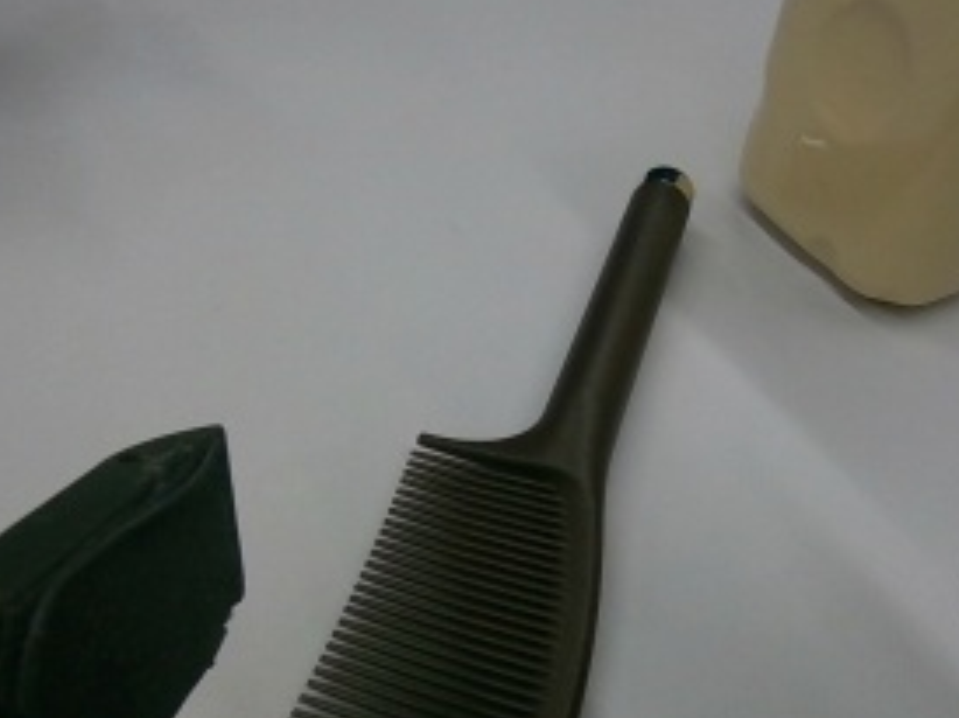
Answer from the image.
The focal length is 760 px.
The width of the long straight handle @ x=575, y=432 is 0.7 inches.
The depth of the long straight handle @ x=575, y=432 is 7.0 inches.
